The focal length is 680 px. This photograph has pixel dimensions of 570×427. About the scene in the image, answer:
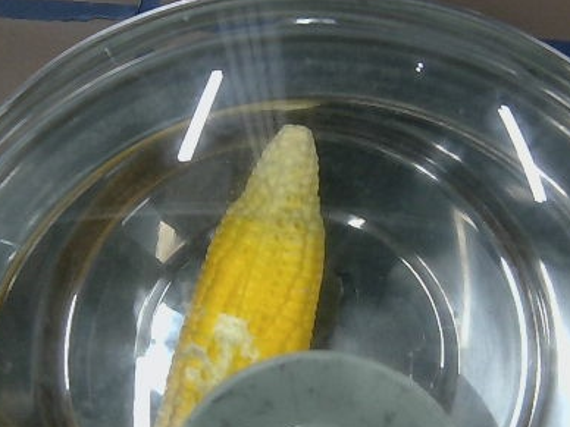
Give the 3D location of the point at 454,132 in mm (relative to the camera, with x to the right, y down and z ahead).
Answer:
(51, -24, 208)

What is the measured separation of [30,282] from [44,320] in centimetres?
2.6

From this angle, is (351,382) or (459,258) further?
(459,258)

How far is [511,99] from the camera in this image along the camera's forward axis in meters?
0.19

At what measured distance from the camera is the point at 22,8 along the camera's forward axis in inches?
12.02

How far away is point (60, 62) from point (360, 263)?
0.15 metres

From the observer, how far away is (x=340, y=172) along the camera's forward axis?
262mm

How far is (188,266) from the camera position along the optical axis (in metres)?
0.27

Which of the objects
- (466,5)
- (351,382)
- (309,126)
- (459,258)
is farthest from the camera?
(466,5)

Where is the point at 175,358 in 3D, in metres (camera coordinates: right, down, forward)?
(-0.040, 0.053, 0.244)

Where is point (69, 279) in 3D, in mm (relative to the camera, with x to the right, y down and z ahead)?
(-78, 24, 242)

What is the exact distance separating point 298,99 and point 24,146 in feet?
0.27

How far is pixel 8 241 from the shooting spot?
19.9 centimetres

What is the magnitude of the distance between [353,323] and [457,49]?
0.14 meters

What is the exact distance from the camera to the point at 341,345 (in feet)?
0.94

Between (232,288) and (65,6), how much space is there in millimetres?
162

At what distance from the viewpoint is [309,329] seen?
24.0 cm

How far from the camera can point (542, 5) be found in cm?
31.1

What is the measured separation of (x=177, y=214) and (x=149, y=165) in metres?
0.04

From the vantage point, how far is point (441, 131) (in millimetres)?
211

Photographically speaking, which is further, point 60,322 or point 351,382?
point 60,322

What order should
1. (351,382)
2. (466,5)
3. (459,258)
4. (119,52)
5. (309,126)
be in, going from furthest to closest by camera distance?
(466,5) > (459,258) > (309,126) > (119,52) > (351,382)

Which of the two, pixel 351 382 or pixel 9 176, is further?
pixel 9 176
